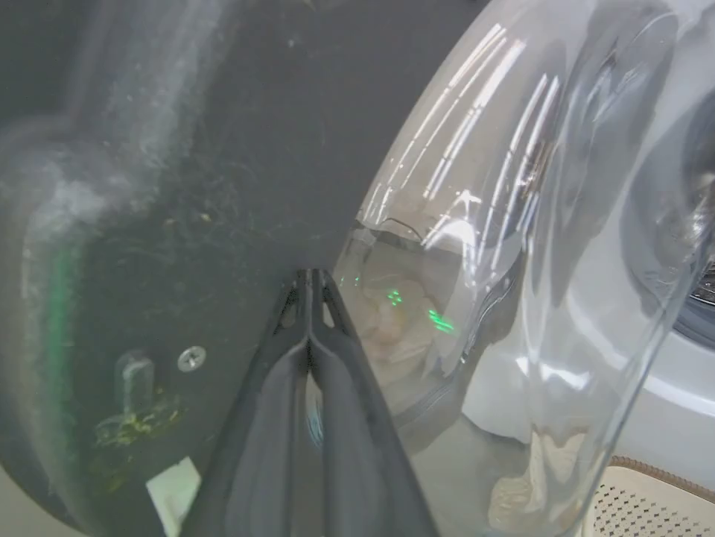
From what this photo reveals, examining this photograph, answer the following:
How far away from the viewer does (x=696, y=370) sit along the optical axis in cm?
47.0

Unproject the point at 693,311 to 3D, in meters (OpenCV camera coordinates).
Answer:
(0.385, 0.049, 0.449)

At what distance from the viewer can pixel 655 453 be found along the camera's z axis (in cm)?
52.8

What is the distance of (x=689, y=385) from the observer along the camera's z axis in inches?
18.90

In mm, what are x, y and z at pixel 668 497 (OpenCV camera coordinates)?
(393, 290, 488)

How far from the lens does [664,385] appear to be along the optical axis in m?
0.49

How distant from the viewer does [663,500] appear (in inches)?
19.41

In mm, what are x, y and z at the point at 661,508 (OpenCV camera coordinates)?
(394, 311, 499)

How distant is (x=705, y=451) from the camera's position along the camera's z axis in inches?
19.42

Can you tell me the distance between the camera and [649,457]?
53.5 cm

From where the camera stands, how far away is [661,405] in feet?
1.62

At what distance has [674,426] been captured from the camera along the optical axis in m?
0.50
